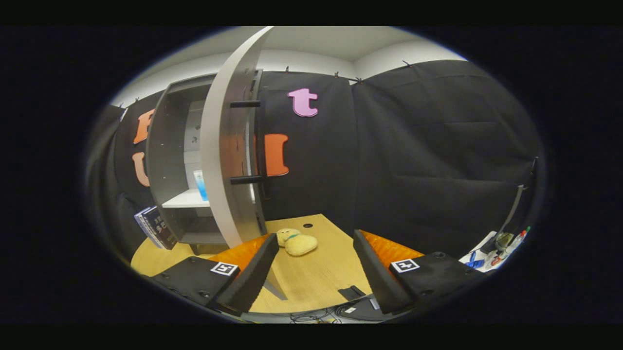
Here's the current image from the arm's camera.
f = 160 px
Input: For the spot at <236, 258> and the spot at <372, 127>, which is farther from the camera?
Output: spot at <372, 127>
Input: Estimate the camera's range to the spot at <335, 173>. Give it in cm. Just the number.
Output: 114.9
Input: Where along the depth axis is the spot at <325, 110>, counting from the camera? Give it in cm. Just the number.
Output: 106.7
